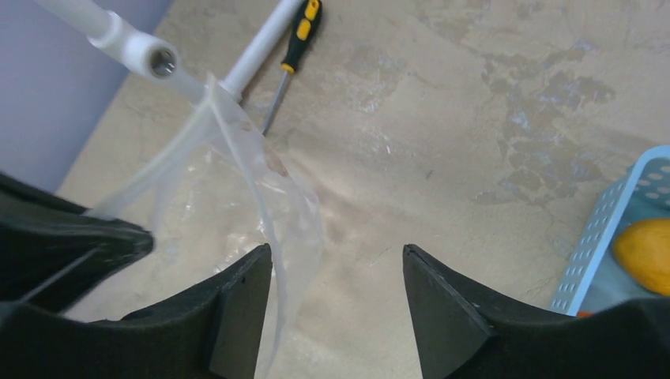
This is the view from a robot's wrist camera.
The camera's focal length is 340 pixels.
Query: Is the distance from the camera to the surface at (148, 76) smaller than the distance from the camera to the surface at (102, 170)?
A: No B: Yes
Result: B
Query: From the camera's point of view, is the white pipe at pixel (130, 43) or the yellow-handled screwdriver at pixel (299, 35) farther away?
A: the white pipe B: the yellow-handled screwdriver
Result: B
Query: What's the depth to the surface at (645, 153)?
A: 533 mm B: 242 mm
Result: B
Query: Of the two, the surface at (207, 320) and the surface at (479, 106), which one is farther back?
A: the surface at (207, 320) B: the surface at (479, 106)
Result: B
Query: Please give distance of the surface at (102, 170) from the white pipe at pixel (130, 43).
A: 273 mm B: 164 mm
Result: A
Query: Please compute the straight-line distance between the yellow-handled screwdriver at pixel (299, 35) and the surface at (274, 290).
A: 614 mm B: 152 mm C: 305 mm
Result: C
